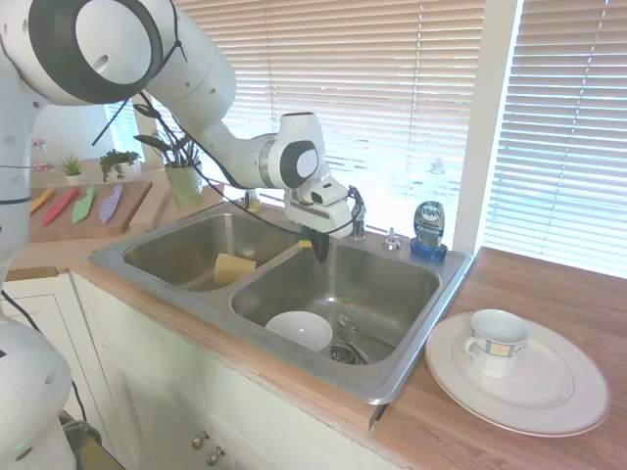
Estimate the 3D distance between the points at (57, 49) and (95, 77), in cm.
3.2
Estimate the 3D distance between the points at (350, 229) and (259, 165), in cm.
23.0
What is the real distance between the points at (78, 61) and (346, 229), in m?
0.55
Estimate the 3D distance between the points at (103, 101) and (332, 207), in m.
0.48
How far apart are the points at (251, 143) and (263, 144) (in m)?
0.03
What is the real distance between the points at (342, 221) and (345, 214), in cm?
1.5
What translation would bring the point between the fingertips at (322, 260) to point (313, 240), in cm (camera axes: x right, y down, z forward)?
-2.1, -4.9, -2.8
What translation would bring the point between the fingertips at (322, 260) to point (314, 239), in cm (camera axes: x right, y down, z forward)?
-1.9, -5.1, -3.3
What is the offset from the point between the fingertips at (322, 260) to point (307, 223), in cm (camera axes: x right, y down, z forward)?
-3.6, -8.7, -4.8
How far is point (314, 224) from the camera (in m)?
0.84
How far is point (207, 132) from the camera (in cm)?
63.8
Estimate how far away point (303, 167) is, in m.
0.70
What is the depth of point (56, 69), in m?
0.33
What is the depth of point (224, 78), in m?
0.51
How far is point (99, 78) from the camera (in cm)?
33.6
